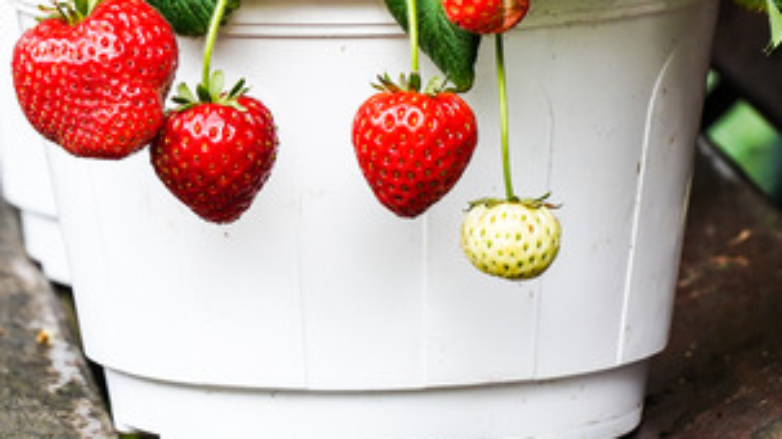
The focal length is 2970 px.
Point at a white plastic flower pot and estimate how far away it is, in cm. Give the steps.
Location: (380, 280)
Endpoints: (86, 326), (695, 140)
Span in pixels = sqrt((695 - 86)^2 + (326 - 140)^2) = 637 px
Actual span ≈ 16.5 cm
Distance = focal length * actual span / span in pixels = 2970 * 16.5 / 637 = 76.9 cm
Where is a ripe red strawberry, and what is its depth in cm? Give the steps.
Location: (96, 78)
Endpoints: (27, 120), (171, 32)
Span in pixels = sqrt((171 - 27)^2 + (120 - 32)^2) = 169 px
Actual span ≈ 4.0 cm
Distance = focal length * actual span / span in pixels = 2970 * 4.0 / 169 = 70.3 cm
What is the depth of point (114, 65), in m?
0.698
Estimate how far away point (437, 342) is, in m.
0.768
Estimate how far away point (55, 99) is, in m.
0.706
